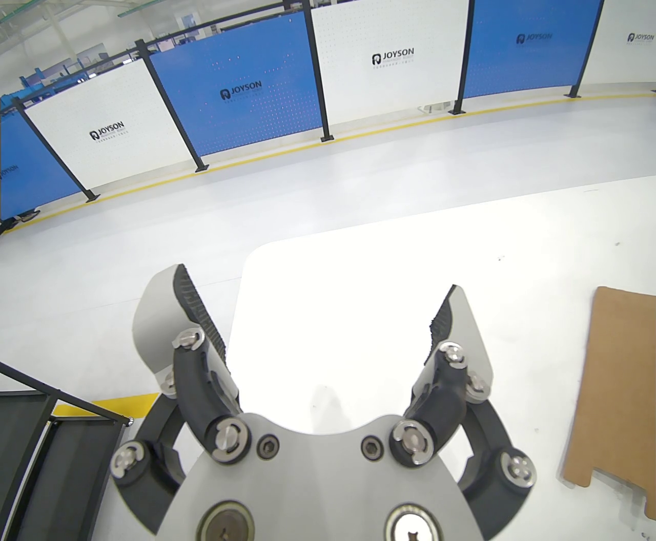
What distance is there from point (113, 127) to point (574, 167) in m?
4.04

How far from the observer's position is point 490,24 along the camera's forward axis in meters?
2.08

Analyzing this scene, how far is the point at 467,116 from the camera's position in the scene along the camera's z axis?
2.54 m

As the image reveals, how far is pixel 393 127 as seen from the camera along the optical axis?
103.11 inches

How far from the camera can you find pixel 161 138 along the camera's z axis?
8.093 feet

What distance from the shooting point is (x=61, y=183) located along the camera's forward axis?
2.51 meters

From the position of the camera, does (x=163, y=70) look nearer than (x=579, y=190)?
No

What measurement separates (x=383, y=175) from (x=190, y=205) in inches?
66.36

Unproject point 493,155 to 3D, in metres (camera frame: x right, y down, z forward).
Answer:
(1.409, -0.985, 1.908)

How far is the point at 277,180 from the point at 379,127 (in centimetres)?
139.2

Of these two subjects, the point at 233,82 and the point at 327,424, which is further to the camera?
the point at 233,82

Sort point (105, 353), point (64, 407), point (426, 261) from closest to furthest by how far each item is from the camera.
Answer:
point (426, 261), point (64, 407), point (105, 353)

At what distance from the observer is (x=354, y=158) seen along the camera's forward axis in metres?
2.26

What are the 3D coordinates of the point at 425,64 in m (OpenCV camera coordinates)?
(1.071, -2.134, 2.335)

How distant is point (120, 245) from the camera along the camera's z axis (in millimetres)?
1886

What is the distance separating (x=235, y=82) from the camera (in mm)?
2288

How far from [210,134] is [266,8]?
4.012 feet

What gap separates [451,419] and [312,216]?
171.7cm

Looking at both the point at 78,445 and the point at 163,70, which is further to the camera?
the point at 163,70

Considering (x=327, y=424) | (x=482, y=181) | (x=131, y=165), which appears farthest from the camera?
(x=131, y=165)

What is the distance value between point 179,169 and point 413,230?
3.12 meters

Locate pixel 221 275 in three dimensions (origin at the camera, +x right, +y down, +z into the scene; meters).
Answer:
(-0.585, -0.007, 1.461)

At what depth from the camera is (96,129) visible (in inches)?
89.64
